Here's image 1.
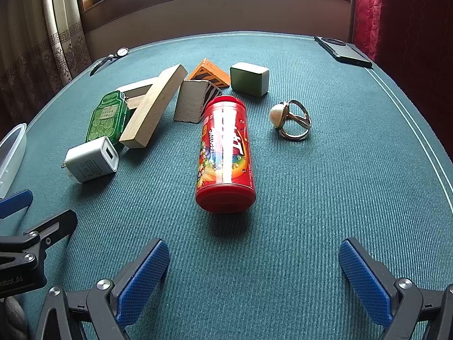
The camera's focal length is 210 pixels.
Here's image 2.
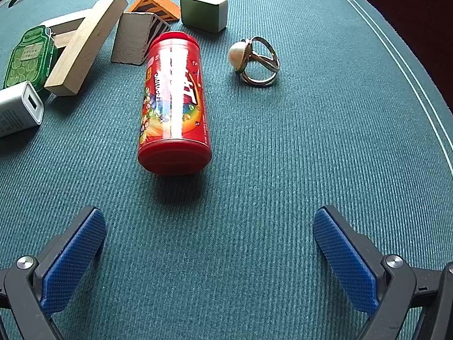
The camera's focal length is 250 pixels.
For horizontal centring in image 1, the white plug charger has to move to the right.
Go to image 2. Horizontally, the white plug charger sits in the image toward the left.
